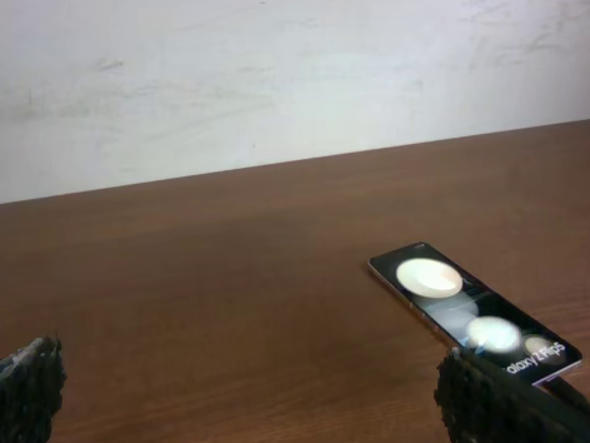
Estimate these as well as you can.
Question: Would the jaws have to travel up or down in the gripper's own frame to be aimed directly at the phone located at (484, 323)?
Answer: down

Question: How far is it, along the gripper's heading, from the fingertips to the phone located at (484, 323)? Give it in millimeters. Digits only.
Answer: 179

